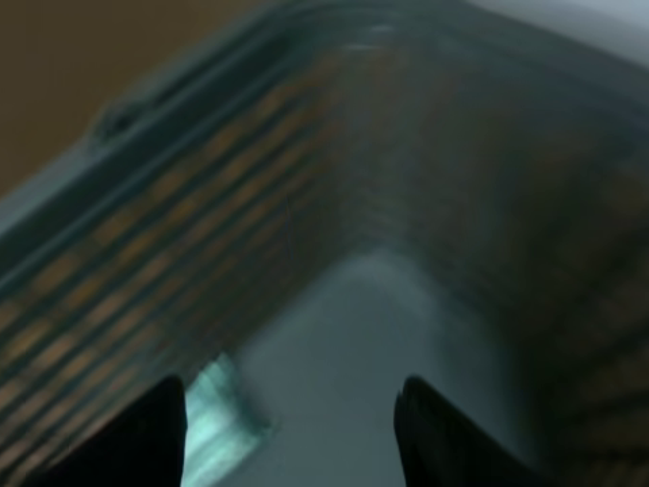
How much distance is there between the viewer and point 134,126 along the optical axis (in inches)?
8.07

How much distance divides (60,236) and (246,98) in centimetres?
11.8

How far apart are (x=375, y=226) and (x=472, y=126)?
150mm

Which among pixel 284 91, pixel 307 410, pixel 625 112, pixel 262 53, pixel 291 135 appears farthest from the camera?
pixel 307 410

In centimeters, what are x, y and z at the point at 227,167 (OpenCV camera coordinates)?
(-5.6, -4.4, 25.1)

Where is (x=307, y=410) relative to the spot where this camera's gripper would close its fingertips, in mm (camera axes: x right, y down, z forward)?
(-5, 101, 259)

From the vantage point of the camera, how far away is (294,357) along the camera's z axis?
37.5 centimetres

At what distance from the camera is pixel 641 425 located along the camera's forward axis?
0.268 metres

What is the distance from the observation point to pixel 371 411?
1.145ft

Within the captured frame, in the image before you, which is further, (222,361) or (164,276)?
(222,361)

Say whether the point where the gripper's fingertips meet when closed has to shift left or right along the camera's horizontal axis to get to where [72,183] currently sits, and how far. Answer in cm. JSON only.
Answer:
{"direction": "left", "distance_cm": 11.1}

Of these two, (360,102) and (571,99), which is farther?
(360,102)

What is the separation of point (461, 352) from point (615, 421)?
0.107 meters

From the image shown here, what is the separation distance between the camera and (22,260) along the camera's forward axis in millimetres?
201

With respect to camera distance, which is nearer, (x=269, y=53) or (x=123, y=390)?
(x=269, y=53)

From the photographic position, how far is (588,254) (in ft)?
0.858

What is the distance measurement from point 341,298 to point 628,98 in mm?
257

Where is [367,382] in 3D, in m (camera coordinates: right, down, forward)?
(0.034, 0.112, 0.360)

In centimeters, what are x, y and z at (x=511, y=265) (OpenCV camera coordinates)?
(13.0, 1.6, 31.7)

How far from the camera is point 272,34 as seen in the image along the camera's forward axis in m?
0.224

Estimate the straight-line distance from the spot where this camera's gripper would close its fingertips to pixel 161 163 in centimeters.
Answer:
16.7

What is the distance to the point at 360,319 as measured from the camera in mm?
385

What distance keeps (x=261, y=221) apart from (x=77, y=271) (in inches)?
4.69

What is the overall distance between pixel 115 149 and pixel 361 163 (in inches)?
7.01

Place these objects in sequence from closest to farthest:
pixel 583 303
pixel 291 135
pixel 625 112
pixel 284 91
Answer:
pixel 625 112 < pixel 284 91 < pixel 291 135 < pixel 583 303

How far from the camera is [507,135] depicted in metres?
0.250

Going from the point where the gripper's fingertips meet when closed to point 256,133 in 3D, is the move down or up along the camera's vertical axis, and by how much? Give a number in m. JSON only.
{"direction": "up", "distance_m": 0.097}
